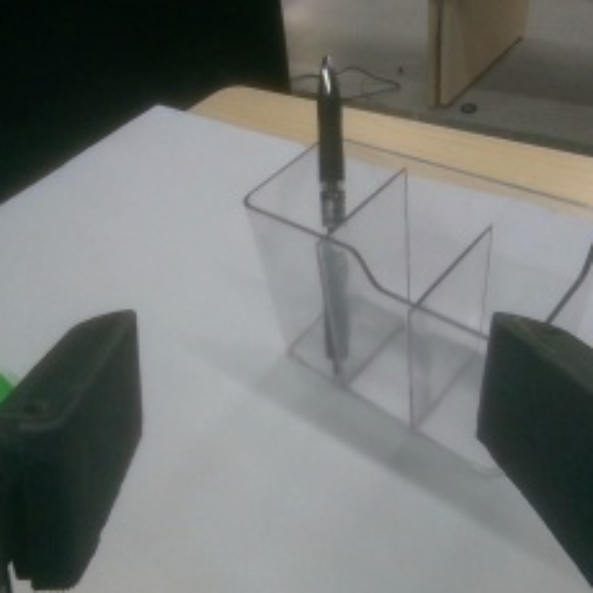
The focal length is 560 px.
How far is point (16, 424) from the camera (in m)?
0.07
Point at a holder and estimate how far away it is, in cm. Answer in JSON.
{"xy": [390, 302], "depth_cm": 20.8}
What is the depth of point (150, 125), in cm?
54.6
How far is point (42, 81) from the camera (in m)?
0.97
